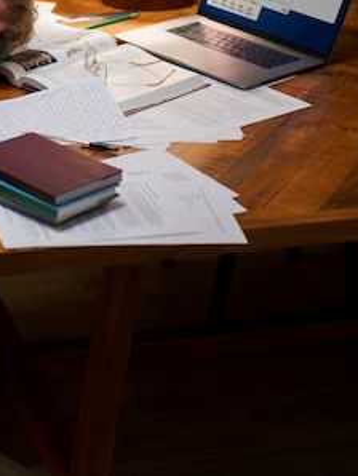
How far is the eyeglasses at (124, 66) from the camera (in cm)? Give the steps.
Endpoints: (84, 65), (176, 68)
Actual span ≈ 18.1 cm
Apparent span = √((176 − 84)² + (68 − 65)²) = 92 px
Focal length ≈ 1280 px
Distance = focal length × actual span ÷ apparent span = 1280 × 18.1 ÷ 92 = 251.8 cm
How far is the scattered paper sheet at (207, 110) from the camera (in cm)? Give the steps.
Endpoints: (131, 124), (309, 103)
Actual span ≈ 32.3 cm
Apparent span = √((309 − 131)² + (124 − 103)²) = 179 px
Distance = focal length × actual span ÷ apparent span = 1280 × 32.3 ÷ 179 = 231.0 cm
